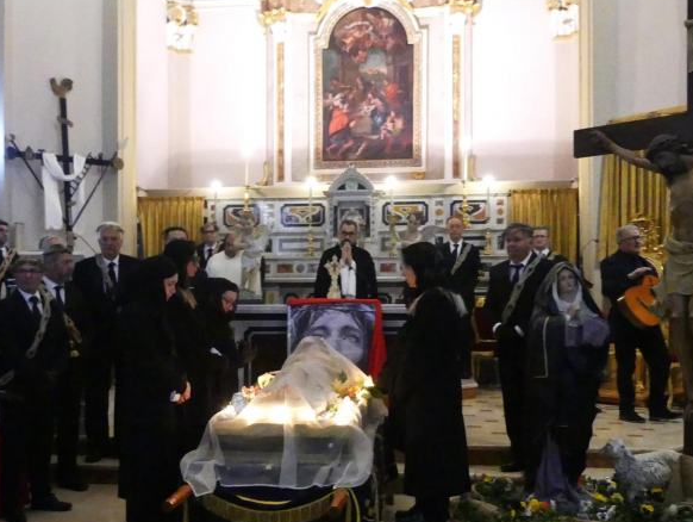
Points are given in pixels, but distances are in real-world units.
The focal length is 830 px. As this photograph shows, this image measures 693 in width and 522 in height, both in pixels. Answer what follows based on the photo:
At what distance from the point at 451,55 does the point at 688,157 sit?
9687 mm

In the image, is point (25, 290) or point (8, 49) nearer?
point (25, 290)

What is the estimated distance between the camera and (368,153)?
14551 mm

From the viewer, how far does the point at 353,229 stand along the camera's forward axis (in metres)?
8.54

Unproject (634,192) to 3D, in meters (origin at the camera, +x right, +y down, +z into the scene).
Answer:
(3.75, -0.90, 11.02)

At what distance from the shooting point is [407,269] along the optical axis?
465cm

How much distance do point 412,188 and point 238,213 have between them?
9.54 feet

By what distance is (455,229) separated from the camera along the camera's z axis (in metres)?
9.31

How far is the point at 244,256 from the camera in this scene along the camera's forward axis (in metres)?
9.54

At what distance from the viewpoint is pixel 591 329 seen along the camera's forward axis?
5.45 meters

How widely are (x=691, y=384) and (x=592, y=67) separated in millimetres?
7136

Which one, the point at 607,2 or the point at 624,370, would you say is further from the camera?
the point at 607,2

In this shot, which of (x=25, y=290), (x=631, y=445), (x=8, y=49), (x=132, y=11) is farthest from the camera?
(x=132, y=11)

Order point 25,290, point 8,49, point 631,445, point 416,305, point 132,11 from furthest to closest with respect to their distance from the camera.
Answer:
point 132,11 → point 8,49 → point 631,445 → point 25,290 → point 416,305

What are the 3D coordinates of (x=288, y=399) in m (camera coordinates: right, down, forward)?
(-0.33, 0.78, 4.67)

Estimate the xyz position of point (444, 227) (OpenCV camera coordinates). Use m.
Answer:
(1.54, -0.53, 13.11)

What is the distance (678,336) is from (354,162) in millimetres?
9614

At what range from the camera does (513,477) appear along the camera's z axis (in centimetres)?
644

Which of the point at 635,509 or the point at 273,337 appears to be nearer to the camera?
the point at 635,509

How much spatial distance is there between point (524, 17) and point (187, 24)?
6004 millimetres

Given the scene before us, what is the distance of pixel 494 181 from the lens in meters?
13.4

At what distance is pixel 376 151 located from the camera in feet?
47.7

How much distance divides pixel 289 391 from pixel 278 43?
1110 cm
